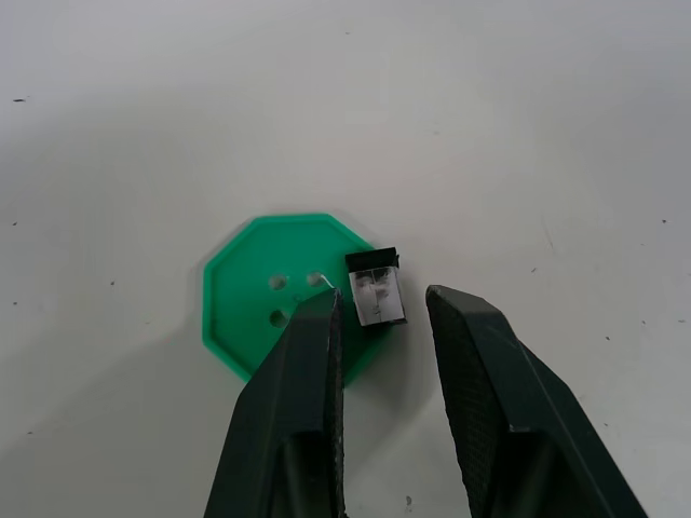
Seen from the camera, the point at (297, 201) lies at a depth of 12.4 cm.
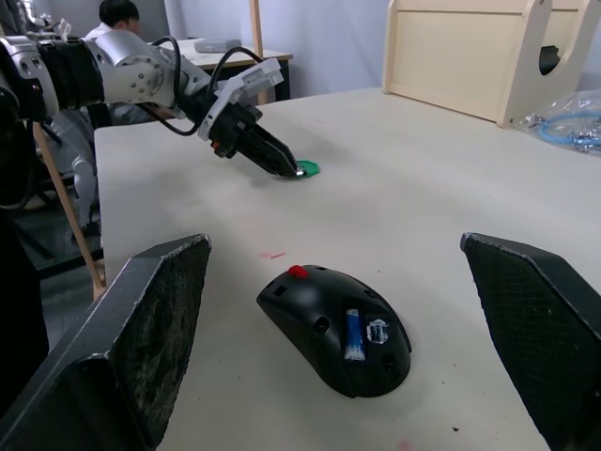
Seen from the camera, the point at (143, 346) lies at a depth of 6.3 cm.
